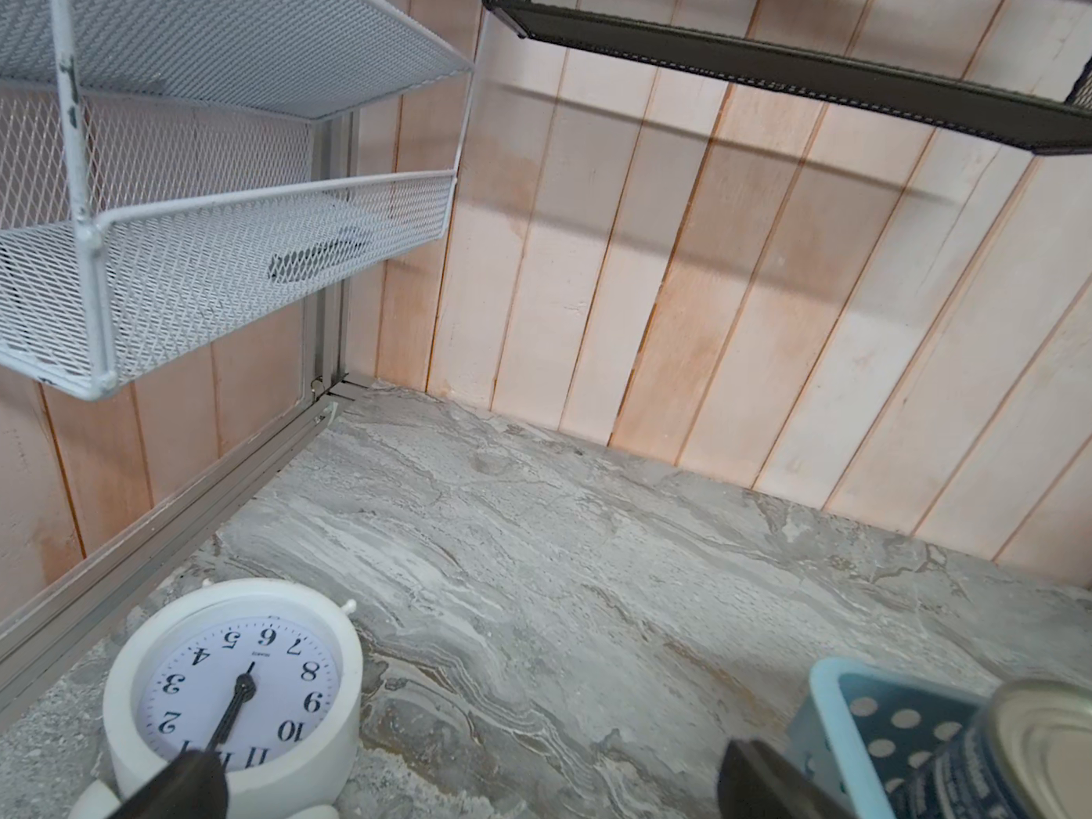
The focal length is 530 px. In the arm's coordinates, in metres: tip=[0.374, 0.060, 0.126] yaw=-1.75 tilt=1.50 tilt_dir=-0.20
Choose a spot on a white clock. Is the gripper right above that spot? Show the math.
White clock: pixel (222, 687)
Going straight down, the gripper lands: below the picture
Error right in the picture: about -0.078 m
Error up in the picture: about 0.071 m
Picture right, in the arm's axes = (cos(yaw), sin(yaw)) = (cos(-1.75), sin(-1.75)) = (-0.178, -0.984)
Picture up, in the arm's axes = (-sin(yaw), cos(yaw)) = (0.984, -0.178)
Move = error right * picture right + error up * picture up = -0.078 * (-0.178, -0.984) + 0.071 * (0.984, -0.178) = (0.084, 0.064) m
New position = tip + move = (0.374, 0.060) + (0.084, 0.064) = (0.458, 0.124) m
Distance to move = sqrt(0.084^2 + 0.064^2) = 0.106 m
Lined up (within 0.02 m)? 0.106 >= 0.02, so no
